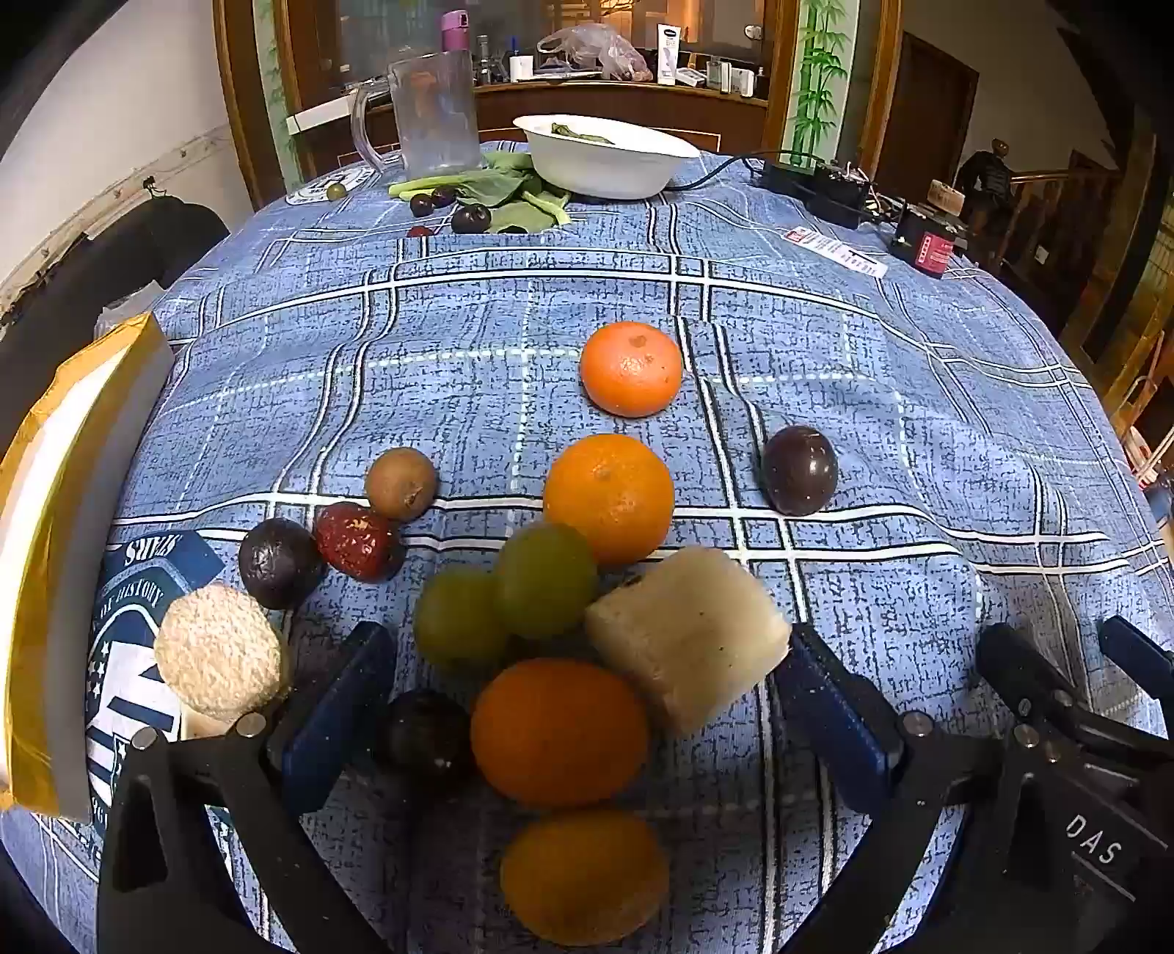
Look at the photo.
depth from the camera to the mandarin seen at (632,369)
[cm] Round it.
The distance between the lens and the mandarin seen at (632,369) is 14 cm.

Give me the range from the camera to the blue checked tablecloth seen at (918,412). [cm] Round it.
From the lens, the blue checked tablecloth seen at (918,412) is about 15 cm away.

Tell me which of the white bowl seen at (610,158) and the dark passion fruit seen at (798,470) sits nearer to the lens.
From the camera's viewpoint, the closer of the white bowl seen at (610,158) and the dark passion fruit seen at (798,470) is the dark passion fruit.

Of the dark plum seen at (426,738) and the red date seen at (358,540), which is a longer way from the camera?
Seen from the camera, of the dark plum seen at (426,738) and the red date seen at (358,540) the further one is the red date.

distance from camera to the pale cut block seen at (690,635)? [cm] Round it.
In camera coordinates, the pale cut block seen at (690,635) has a depth of 8 cm.

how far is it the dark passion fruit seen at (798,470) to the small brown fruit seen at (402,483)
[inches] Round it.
The estimated distance from the small brown fruit seen at (402,483) to the dark passion fruit seen at (798,470) is 5 in.

